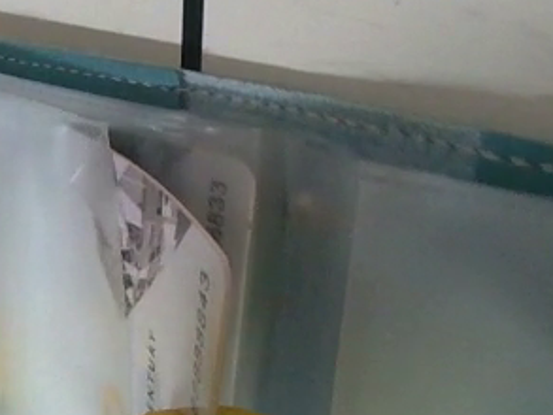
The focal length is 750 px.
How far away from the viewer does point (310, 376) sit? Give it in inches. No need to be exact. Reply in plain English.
Roughly 4 inches from the viewpoint.
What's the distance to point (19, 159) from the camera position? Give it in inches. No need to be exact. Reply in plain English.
Point (19, 159) sits about 5 inches away.
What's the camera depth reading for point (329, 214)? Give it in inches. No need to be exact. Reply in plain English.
4 inches, roughly.
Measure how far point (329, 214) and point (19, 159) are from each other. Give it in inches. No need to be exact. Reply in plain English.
Just about 2 inches.
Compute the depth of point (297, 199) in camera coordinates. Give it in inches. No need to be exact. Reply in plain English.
Looks like 4 inches.
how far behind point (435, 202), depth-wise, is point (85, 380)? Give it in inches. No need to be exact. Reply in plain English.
My estimate is 1 inch.
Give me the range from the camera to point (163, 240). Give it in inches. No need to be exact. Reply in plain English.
Approximately 4 inches.
